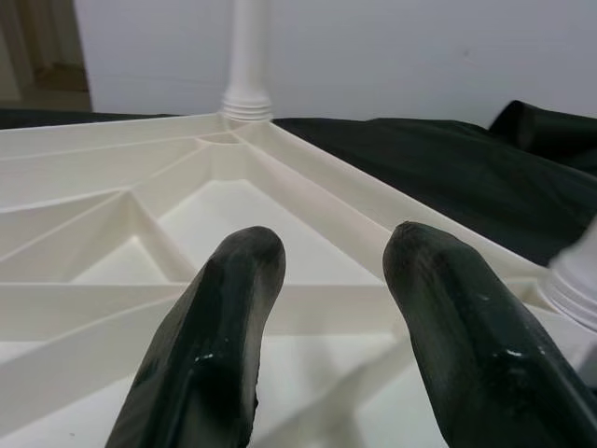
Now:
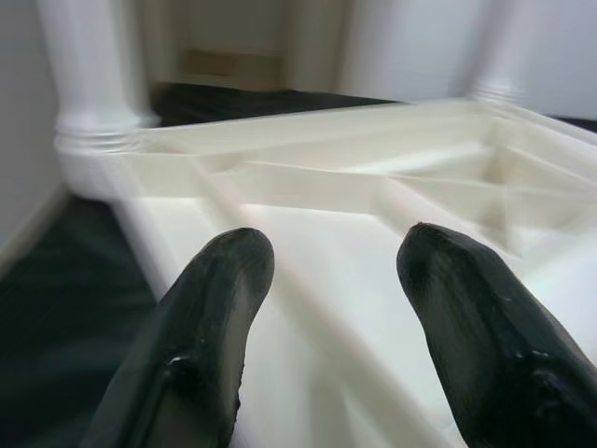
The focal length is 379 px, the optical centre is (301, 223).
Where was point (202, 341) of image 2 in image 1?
on the gripper
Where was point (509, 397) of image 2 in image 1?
on the gripper
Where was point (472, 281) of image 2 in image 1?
on the gripper
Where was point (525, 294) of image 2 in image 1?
on the gripper
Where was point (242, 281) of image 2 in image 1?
on the gripper
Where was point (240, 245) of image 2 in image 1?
on the gripper
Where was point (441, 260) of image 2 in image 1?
on the gripper
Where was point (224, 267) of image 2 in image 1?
on the gripper
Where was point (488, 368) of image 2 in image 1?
on the gripper
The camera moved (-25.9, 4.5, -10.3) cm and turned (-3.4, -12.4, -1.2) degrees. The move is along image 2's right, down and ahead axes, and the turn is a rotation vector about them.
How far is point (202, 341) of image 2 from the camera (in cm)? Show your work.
In image 1: it moves with the camera, so can't triangulate
Depth by eye ≈ 6.0 cm
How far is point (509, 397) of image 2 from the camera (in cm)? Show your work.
In image 1: it moves with the camera, so can't triangulate
Depth by eye ≈ 5.7 cm
